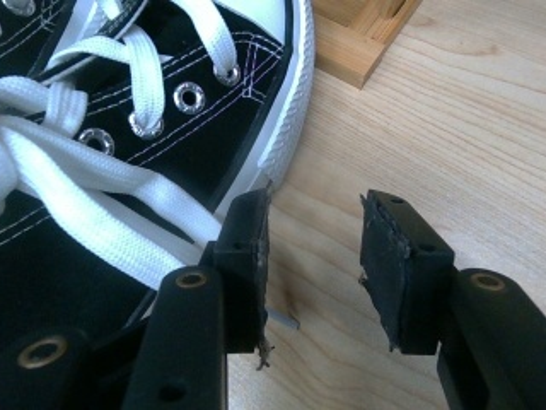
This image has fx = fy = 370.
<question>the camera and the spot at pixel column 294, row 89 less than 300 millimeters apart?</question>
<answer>Yes.</answer>
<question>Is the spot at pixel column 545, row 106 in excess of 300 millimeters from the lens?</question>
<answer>No.</answer>
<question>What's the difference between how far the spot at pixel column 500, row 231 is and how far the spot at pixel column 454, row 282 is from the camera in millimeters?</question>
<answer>76 millimeters, approximately.</answer>
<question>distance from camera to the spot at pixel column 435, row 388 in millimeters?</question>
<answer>127 millimeters.</answer>
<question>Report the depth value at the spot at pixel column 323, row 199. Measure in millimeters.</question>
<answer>Maybe 156 millimeters.</answer>
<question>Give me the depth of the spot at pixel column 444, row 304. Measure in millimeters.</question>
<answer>Roughly 74 millimeters from the viewpoint.</answer>
